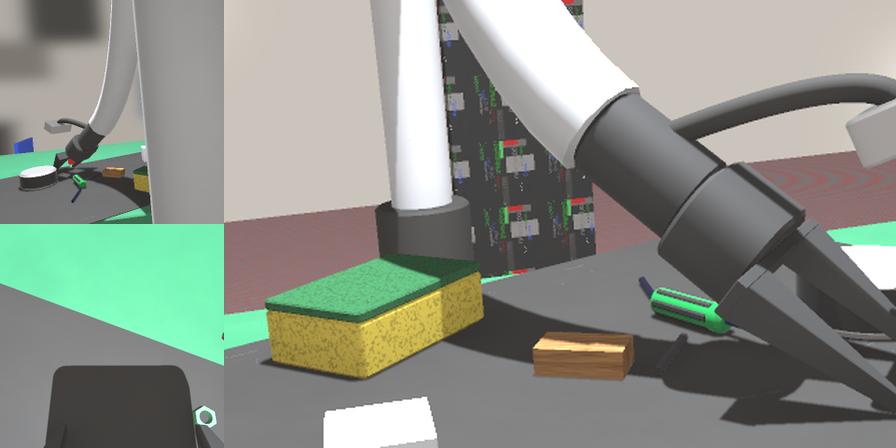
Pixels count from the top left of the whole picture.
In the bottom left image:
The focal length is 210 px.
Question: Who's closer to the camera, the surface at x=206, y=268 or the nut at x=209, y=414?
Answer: the nut at x=209, y=414

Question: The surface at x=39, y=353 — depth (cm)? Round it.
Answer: approximately 13 cm

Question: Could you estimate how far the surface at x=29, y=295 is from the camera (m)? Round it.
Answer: approximately 0.14 m

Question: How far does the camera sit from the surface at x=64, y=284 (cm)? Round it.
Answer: approximately 15 cm

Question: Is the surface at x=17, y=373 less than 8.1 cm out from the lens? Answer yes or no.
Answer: no

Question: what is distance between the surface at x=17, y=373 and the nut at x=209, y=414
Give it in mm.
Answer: approximately 108 mm

